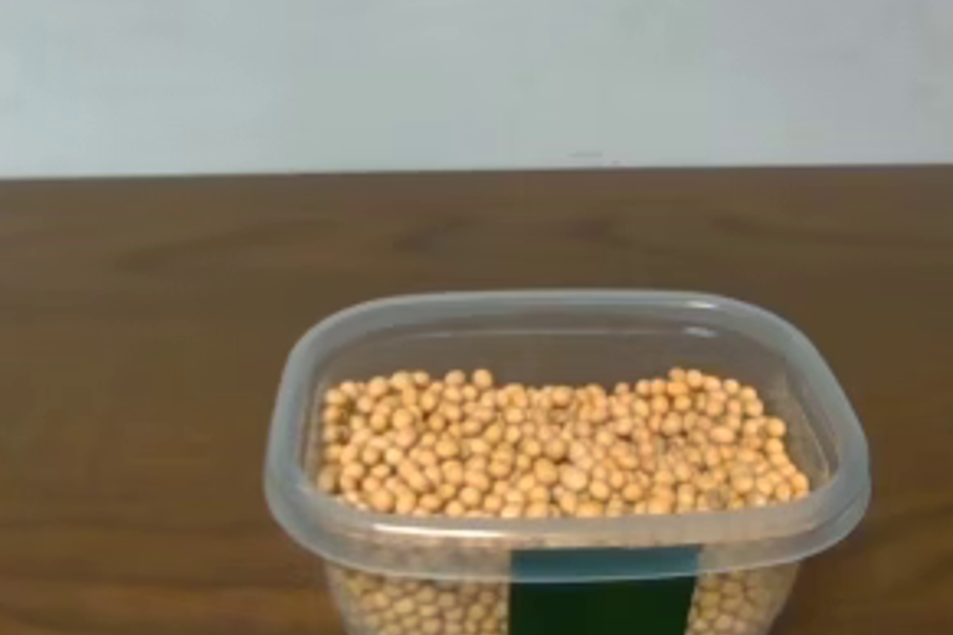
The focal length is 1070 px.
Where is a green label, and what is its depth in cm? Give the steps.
Pixel: (597, 633)
Edge pixels: (509, 625), (686, 625)
Apparent size = 686 - 509 = 177 px
Physical size: about 4.5 cm
Depth = focal length * physical size / apparent size = 1070 * 4.5 / 177 = 27.2 cm
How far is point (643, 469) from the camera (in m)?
0.300
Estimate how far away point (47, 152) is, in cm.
60.1
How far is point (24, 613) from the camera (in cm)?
32.5
